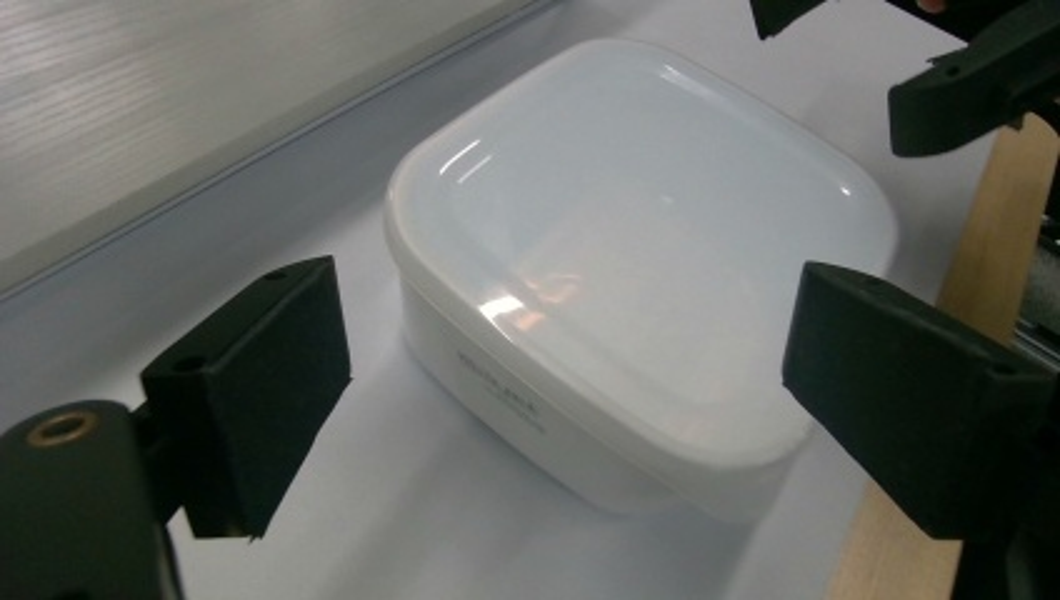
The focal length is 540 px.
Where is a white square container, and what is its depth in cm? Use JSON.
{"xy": [613, 211], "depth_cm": 13.8}
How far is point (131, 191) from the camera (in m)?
0.171
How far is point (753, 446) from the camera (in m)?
0.107
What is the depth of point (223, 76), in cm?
20.7
